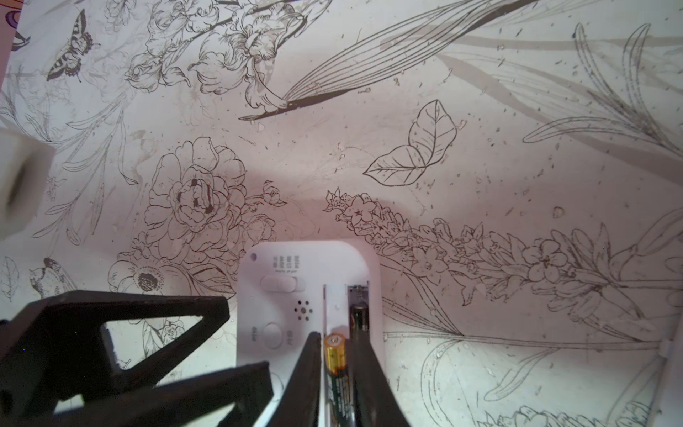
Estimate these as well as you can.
> I want to touch the gold-and-black battery at (334,365). How should I move, in my own frame? [mm] Digits only. Count right and down and forward as positive.
[-1, 26, 9]
> left or right for the battery seated there at (359,316)
right
> Does the TCP fall short of the battery seated there at (359,316) after 40 millimetres along its heading?
No
